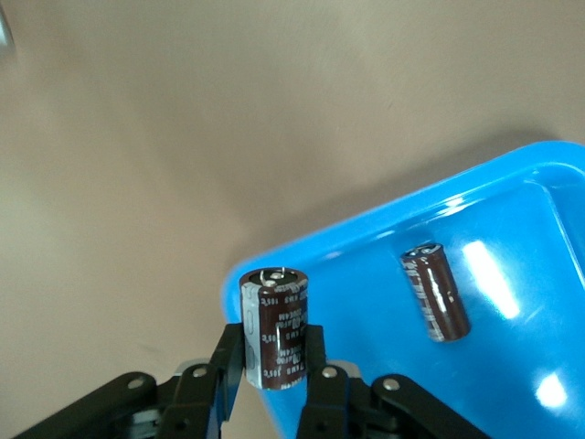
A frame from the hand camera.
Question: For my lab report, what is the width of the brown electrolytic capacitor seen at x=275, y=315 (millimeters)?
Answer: 25 millimeters

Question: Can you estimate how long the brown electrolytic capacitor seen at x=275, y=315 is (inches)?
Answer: 2 inches

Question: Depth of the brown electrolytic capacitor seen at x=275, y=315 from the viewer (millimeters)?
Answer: 143 millimeters

